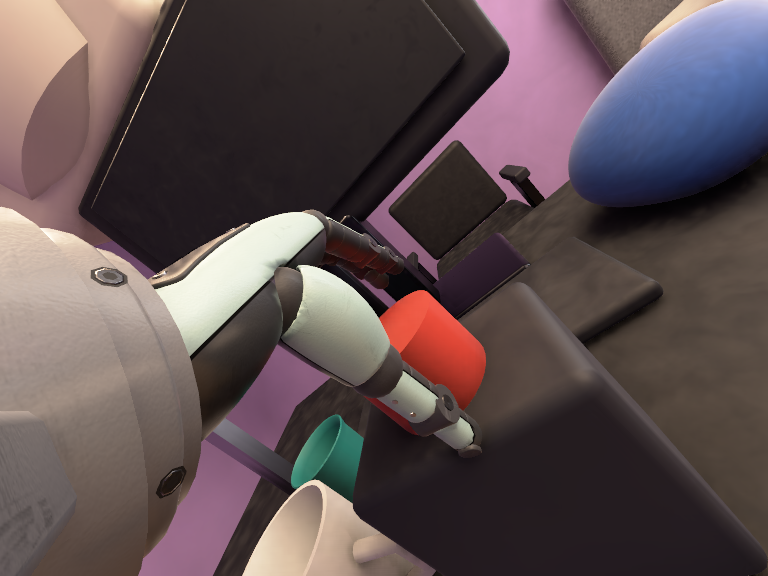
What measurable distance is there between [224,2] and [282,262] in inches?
19.75

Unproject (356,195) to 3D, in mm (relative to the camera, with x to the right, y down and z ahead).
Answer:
(-44, -146, 472)

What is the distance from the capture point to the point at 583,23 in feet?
5.202

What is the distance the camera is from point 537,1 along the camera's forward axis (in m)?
1.681

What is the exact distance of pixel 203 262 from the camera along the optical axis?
0.219 feet

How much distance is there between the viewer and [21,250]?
1.34 inches

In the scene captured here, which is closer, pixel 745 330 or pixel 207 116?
pixel 745 330

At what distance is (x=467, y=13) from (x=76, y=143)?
60.7 cm

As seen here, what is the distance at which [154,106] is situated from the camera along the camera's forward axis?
0.442 metres

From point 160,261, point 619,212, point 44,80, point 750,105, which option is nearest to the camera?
point 750,105

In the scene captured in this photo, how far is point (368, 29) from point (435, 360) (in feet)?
1.441

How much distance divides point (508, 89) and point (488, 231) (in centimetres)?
118.8

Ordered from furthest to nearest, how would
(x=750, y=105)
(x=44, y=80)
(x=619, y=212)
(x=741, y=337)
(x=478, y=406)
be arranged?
(x=44, y=80)
(x=619, y=212)
(x=750, y=105)
(x=741, y=337)
(x=478, y=406)

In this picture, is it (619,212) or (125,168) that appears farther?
(125,168)

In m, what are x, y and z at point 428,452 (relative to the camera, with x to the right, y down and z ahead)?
(0.019, 0.071, 0.129)

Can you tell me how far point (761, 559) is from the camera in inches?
4.93

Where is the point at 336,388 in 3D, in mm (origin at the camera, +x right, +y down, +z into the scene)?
(-113, 239, 708)

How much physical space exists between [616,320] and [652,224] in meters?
0.139

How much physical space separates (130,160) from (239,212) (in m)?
0.186

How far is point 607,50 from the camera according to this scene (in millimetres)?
1602

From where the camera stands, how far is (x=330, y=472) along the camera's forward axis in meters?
0.283

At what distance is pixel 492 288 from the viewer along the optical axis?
44.0cm

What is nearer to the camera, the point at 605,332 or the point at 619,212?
the point at 605,332
